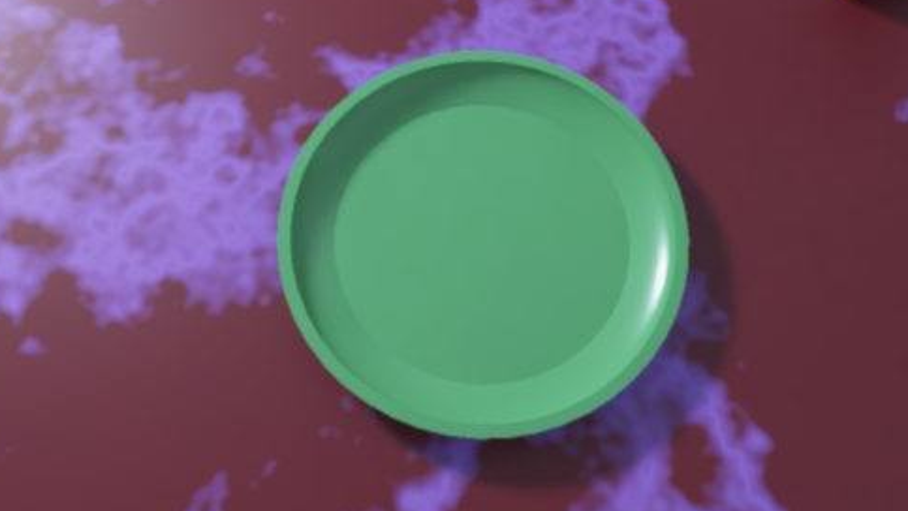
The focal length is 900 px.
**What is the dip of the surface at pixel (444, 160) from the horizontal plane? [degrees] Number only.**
0

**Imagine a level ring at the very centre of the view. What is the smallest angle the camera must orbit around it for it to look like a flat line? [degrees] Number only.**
71

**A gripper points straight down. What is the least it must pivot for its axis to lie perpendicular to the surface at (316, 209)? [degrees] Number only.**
26

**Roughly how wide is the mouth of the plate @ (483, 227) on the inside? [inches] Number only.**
5

